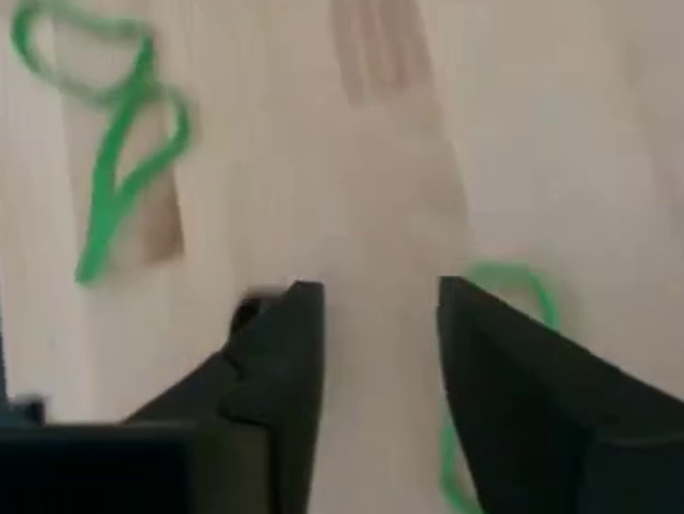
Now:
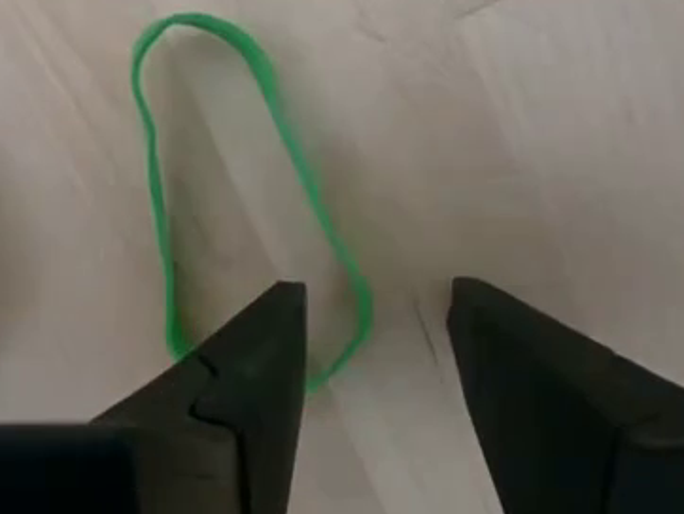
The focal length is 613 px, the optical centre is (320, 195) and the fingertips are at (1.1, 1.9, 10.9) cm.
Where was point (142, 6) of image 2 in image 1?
[472, 247]
